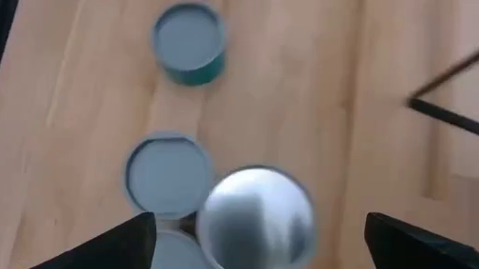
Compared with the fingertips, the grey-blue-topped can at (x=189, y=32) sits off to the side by 5.1 cm to the left.
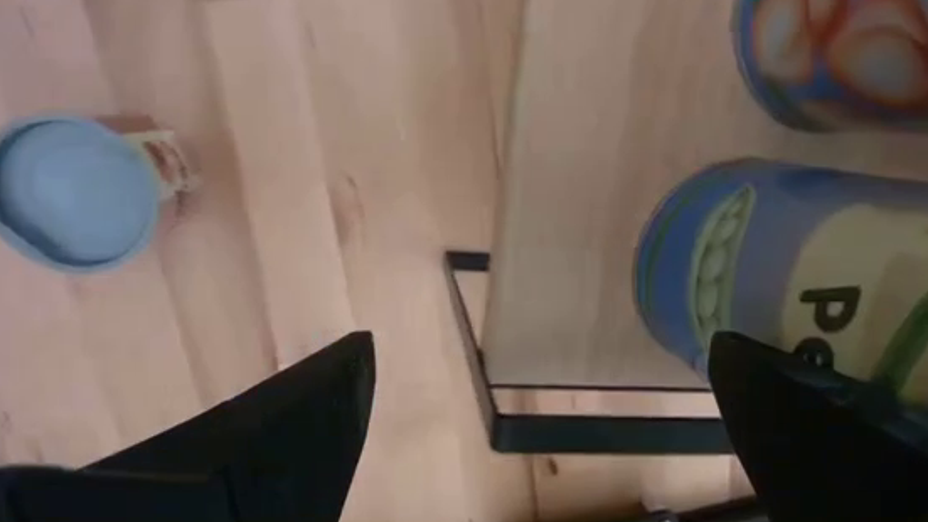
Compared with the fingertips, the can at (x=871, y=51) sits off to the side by 6.9 cm to the right.
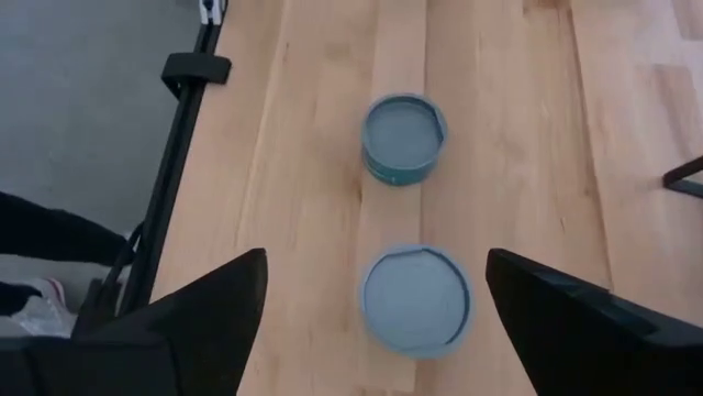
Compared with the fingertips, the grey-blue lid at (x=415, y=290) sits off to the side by 2.9 cm to the right.
